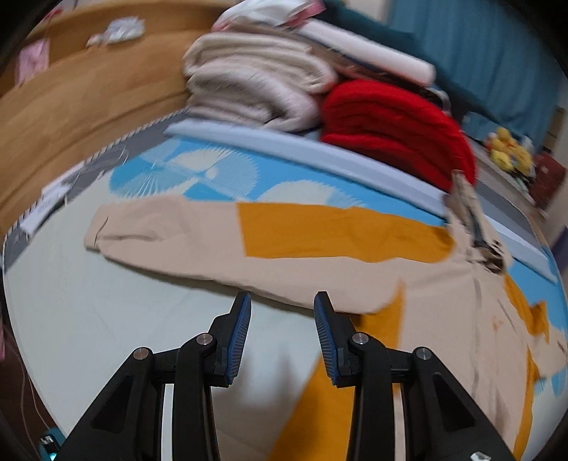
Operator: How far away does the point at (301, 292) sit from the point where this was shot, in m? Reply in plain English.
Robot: The point at (301, 292) lies at roughly 0.257 meters from the camera.
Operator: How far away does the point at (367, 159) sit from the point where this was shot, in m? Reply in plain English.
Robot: The point at (367, 159) lies at roughly 0.573 meters from the camera.
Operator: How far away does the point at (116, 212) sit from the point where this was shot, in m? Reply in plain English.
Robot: The point at (116, 212) lies at roughly 0.339 meters from the camera.
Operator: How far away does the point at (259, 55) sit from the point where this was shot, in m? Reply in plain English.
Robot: The point at (259, 55) lies at roughly 0.549 meters from the camera.
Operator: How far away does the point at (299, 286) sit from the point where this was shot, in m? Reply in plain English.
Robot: The point at (299, 286) lies at roughly 0.261 meters from the camera.
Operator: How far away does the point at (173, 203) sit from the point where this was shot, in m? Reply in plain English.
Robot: The point at (173, 203) lies at roughly 0.355 meters from the camera.
